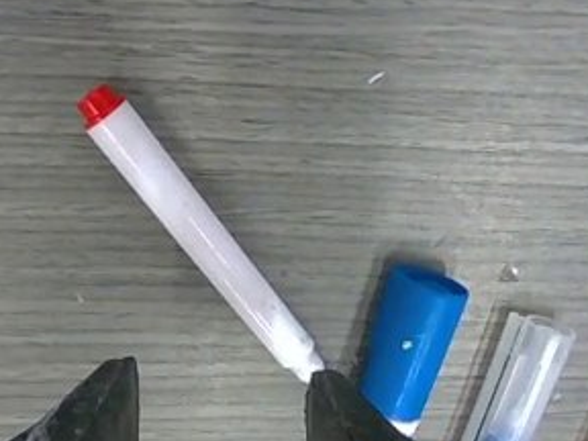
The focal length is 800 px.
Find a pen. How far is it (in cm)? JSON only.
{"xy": [531, 356], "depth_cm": 17.7}
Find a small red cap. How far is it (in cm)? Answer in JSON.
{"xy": [105, 101], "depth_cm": 15.3}
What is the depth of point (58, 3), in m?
0.152
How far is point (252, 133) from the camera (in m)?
0.163
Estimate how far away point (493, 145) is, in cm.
16.6
